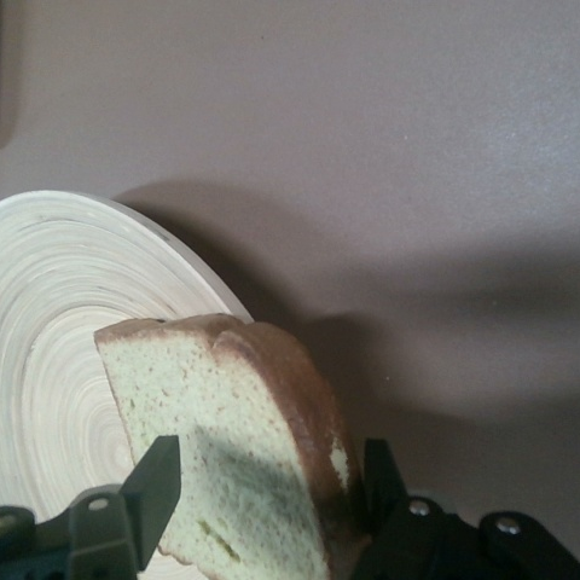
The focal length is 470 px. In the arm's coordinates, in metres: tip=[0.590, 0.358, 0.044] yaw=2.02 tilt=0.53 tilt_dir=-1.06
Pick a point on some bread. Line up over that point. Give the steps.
Bread: at (271, 506)
Where the gripper would land: (274, 462)
Gap right in the image ~ 0.008 m
Gap up in the image ~ -0.007 m
Image right, in the arm's axes = (cos(yaw), sin(yaw)) = (cos(2.02), sin(2.02)) = (-0.434, 0.901)
Image up, in the arm's axes = (-sin(yaw), cos(yaw)) = (-0.901, -0.434)
Move = gap right * image right + gap up * image up = 0.008 * (-0.434, 0.901) + (-0.007) * (-0.901, -0.434) = (0.003, 0.010) m
New position = tip + move = (0.590, 0.358) + (0.003, 0.010) = (0.593, 0.368) m
Length of the move = sqrt(0.003**2 + 0.010**2) = 0.010 m
Already lined up (within 0.02 m)? 0.010 < 0.02, so yes
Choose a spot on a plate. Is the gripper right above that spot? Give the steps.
Plate: at (53, 266)
Where the gripper would land: (274, 462)
Gap right in the image ~ -0.149 m
Gap up in the image ~ 0.062 m
Image right, in the arm's axes = (cos(yaw), sin(yaw)) = (cos(2.02), sin(2.02)) = (-0.434, 0.901)
Image up, in the arm's axes = (-sin(yaw), cos(yaw)) = (-0.901, -0.434)
Move = gap right * image right + gap up * image up = -0.149 * (-0.434, 0.901) + 0.062 * (-0.901, -0.434) = (0.009, -0.161) m
New position = tip + move = (0.590, 0.358) + (0.009, -0.161) = (0.599, 0.197) m
Length of the move = sqrt(0.009**2 + (-0.161)**2) = 0.161 m
Lined up (within 0.02 m)? 0.161 >= 0.02, so no
